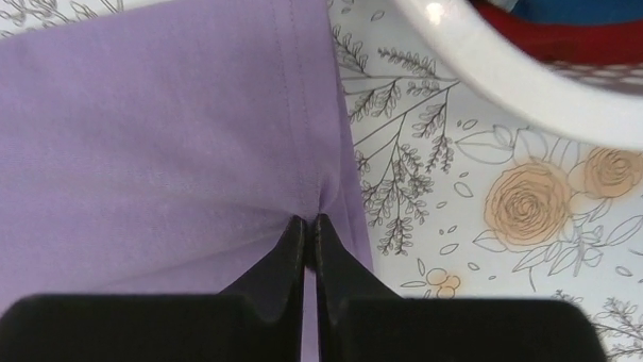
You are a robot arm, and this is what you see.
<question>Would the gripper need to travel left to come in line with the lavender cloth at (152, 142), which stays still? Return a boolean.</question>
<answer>True</answer>
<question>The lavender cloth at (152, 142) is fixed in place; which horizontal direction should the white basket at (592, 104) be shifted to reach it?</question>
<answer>Left.</answer>
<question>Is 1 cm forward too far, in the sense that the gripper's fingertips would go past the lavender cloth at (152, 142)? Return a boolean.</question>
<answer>False</answer>
